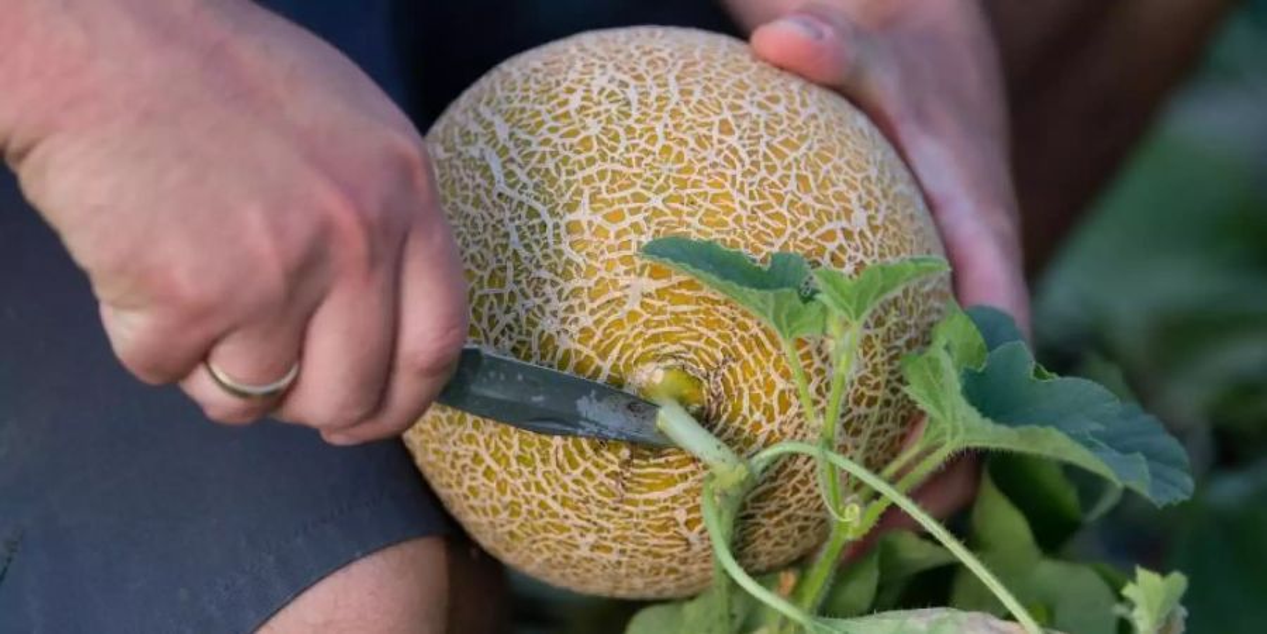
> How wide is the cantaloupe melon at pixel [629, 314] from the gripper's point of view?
roughly 169 millimetres
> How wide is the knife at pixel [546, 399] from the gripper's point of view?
roughly 18 millimetres
